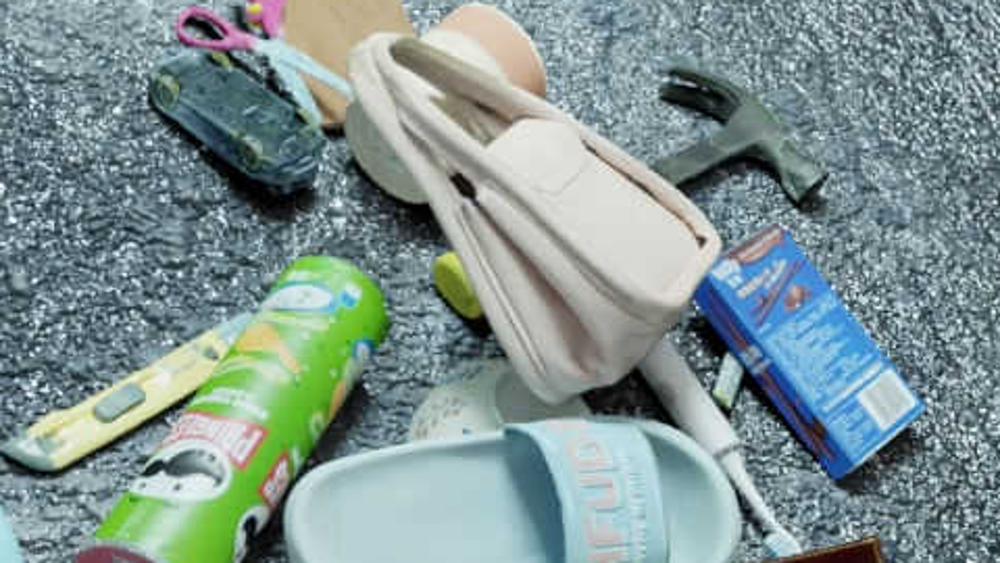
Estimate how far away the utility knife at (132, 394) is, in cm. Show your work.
Opposite edges: (3, 453), (253, 316)
True size across the line of sight ≈ 15.4 cm
Size in the image = √((253 − 3)² + (453 − 316)²) = 285 px
Focal length ≈ 1910 px
Distance from the camera = focal length × true size / size in the image = 1910 × 15.4 / 285 = 103.2 cm
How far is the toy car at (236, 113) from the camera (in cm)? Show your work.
Opposite edges: (167, 57), (316, 175)
True size across the line of sight ≈ 11.5 cm
Size in the image = √((316 − 167)² + (175 − 57)²) = 190 px
Distance from the camera = focal length × true size / size in the image = 1910 × 11.5 / 190 = 115.6 cm
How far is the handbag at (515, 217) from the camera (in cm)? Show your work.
Opposite edges: (409, 37), (611, 384)
True size across the line of sight ≈ 22.5 cm
Size in the image = √((611 − 409)² + (384 − 37)²) = 402 px
Distance from the camera = focal length × true size / size in the image = 1910 × 22.5 / 402 = 106.9 cm
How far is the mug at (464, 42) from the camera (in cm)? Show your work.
Opposite edges: (356, 162), (514, 21)
True size across the line of sight ≈ 13.2 cm
Size in the image = √((514 − 356)² + (162 − 21)²) = 212 px
Distance from the camera = focal length × true size / size in the image = 1910 × 13.2 / 212 = 118.9 cm
